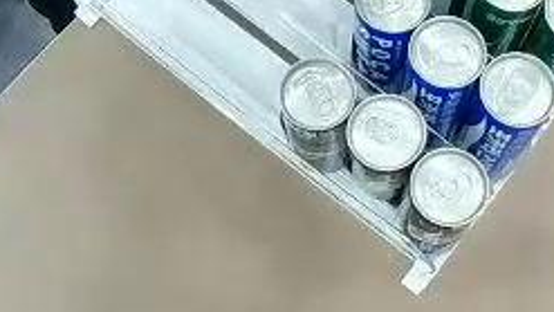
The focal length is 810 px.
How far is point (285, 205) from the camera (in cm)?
63.6
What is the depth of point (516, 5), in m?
0.534
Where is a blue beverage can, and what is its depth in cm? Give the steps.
Pixel: (516, 84)
Endpoints: (478, 99), (539, 129)
Size in pixels = √((539 - 478)² + (129 - 99)²) = 68 px
True size ≈ 4.4 cm
Depth = focal length · true size / size in pixels = 810 · 4.4 / 68 = 52.4 cm
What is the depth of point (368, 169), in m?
0.518
